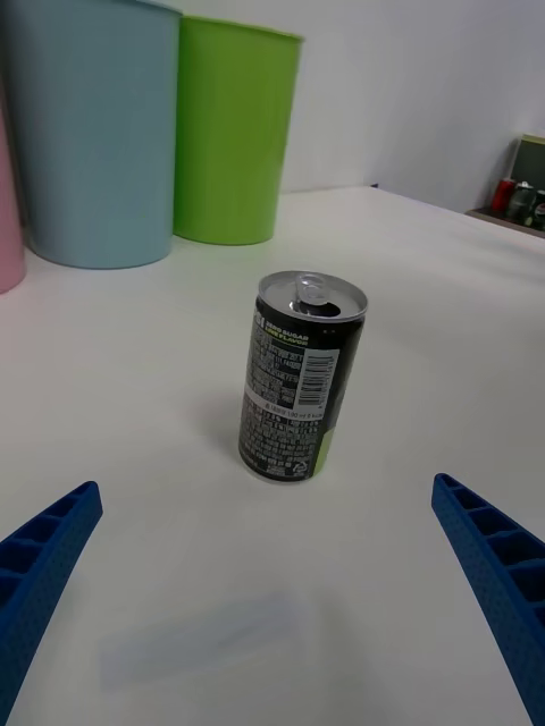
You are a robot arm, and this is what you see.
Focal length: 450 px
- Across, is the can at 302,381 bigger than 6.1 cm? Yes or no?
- No.
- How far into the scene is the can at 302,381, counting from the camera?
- 20.5 cm.
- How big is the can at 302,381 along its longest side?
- 11.1 cm.
